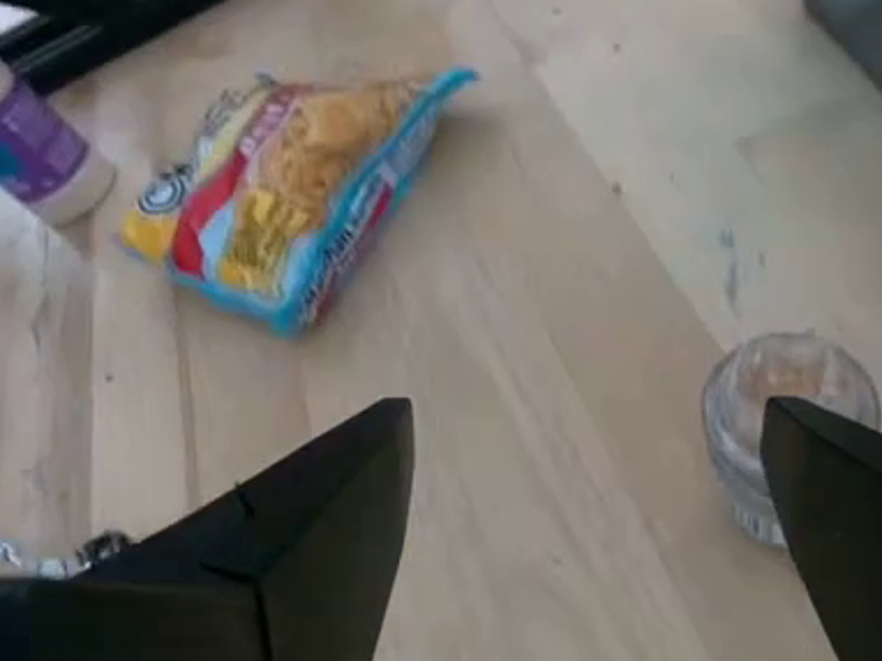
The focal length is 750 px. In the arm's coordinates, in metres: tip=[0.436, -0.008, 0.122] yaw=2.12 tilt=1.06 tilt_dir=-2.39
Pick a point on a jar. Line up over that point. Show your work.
Jar: at (742, 403)
Where the gripper would land: (709, 628)
Gap right in the image ≈ 0.021 m
Gap up in the image ≈ 0.032 m
Image right, in the arm's axes = (cos(yaw), sin(yaw)) = (cos(2.12), sin(2.12)) = (-0.522, 0.853)
Image up, in the arm's axes = (-sin(yaw), cos(yaw)) = (-0.853, -0.522)
Move = gap right × image right + gap up × image up = 0.021 × (-0.522, 0.853) + 0.032 × (-0.853, -0.522) = (-0.038, 0.001) m
Target = tip + move = (0.436, -0.008) + (-0.038, 0.001) = (0.398, -0.007) m
Distance to move = √((-0.038)² + 0.001²) = 0.038 m
Lined up before moving (within 0.02 m)? 0.038 ≥ 0.02, so no
